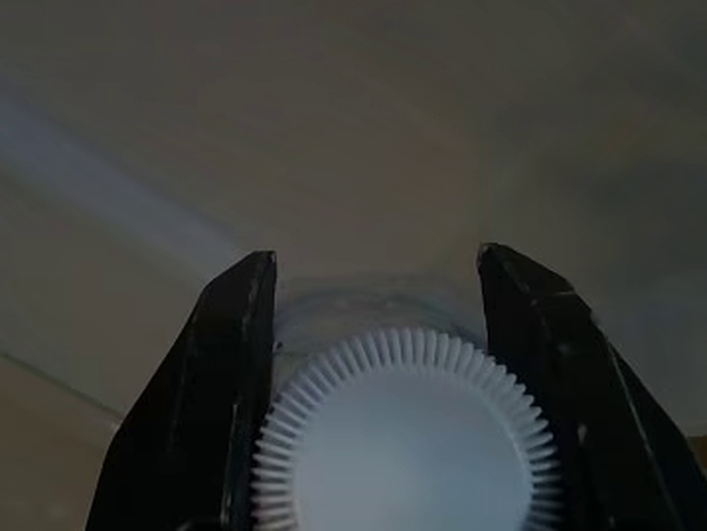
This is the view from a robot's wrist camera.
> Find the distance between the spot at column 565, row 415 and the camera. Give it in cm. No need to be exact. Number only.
8
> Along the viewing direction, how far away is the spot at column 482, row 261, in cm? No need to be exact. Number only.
11
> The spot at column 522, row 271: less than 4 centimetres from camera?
No.
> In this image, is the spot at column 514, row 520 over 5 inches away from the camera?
No.
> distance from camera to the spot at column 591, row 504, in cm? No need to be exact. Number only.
7
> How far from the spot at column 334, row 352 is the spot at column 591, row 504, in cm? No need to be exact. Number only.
3
